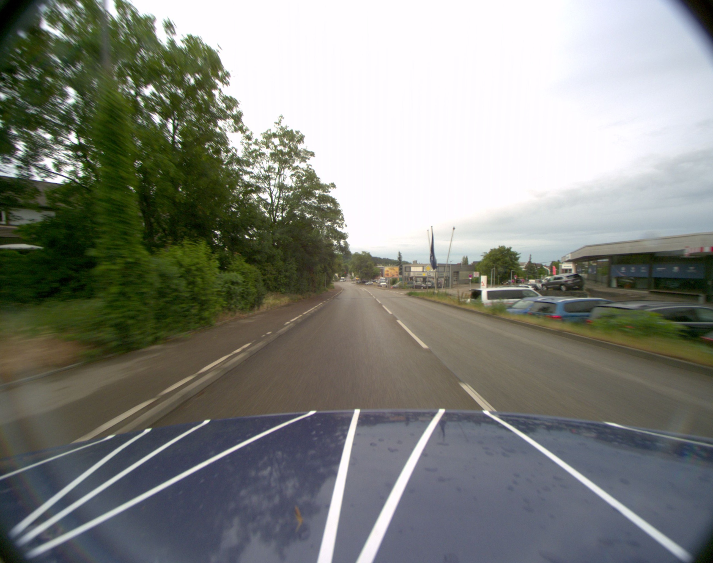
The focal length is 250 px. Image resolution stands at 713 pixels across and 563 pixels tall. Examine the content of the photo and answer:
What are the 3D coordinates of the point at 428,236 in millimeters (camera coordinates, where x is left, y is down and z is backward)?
(-7488, -5003, -26446)

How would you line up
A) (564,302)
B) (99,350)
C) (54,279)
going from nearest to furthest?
(99,350) → (564,302) → (54,279)

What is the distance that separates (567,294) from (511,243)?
6086cm

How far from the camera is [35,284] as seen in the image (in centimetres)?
1128

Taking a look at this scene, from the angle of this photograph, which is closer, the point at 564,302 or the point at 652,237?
the point at 564,302

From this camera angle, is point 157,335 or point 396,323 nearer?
point 157,335

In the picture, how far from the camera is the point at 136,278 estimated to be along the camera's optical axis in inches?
207

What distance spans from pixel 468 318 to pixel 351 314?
17.7ft

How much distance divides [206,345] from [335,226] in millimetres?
16585

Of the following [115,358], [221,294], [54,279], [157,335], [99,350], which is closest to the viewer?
[99,350]

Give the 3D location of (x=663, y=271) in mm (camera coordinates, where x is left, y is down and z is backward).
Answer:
(-23303, -947, -19063)

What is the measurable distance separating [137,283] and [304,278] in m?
18.3

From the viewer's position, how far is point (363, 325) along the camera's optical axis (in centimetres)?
915

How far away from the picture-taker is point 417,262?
65777 millimetres

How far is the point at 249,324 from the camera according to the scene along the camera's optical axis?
9464mm

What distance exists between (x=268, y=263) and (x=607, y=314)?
17477 mm

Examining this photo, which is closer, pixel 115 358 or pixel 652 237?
pixel 115 358

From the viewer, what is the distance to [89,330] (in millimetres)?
4772

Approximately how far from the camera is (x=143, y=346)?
5.44 meters

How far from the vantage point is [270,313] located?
12528mm

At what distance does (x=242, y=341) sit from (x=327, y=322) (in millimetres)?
4270

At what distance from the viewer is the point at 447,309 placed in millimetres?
13278

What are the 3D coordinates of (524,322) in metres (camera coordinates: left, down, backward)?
(-5.49, 1.25, -8.23)
